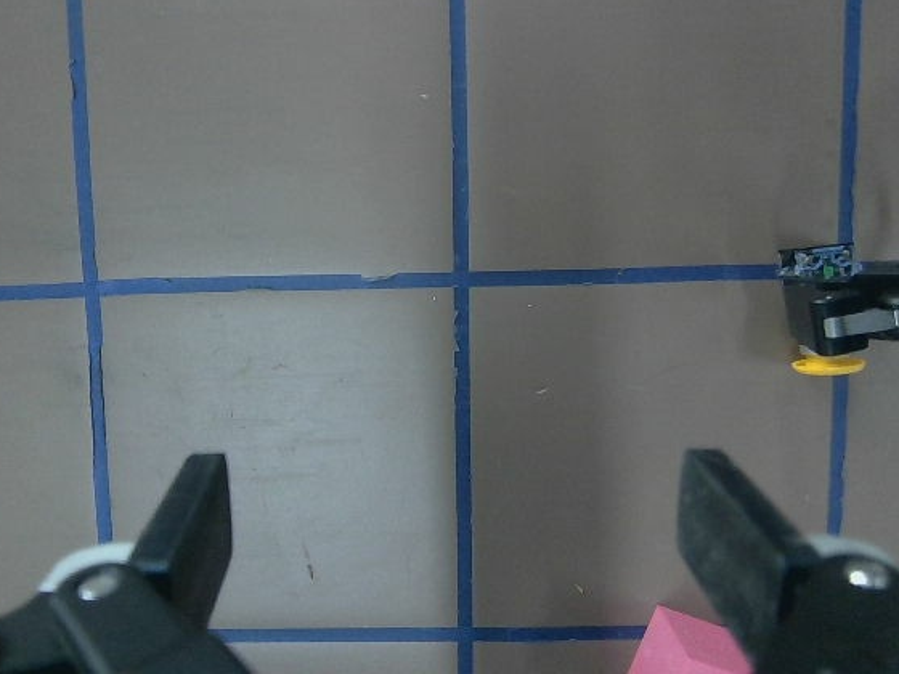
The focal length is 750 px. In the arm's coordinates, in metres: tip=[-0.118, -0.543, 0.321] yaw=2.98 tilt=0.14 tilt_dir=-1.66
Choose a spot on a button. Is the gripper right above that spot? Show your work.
Button: at (829, 366)
Spot straight below the gripper: (435, 310)
Gap right in the image: about 0.237 m
Gap up in the image: about -0.035 m
Image right, in the arm's axes = (cos(yaw), sin(yaw)) = (cos(2.98), sin(2.98)) = (-0.987, 0.161)
Image up, in the arm's axes = (-sin(yaw), cos(yaw)) = (-0.161, -0.987)
Move = gap right * image right + gap up * image up = 0.237 * (-0.987, 0.161) + (-0.035) * (-0.161, -0.987) = (-0.228, 0.073) m
Goal = tip + move = (-0.118, -0.543) + (-0.228, 0.073) = (-0.346, -0.470) m
Length of the move = sqrt((-0.228)^2 + 0.073^2) = 0.239 m
Lined up (within 0.02 m)? 0.239 >= 0.02, so no
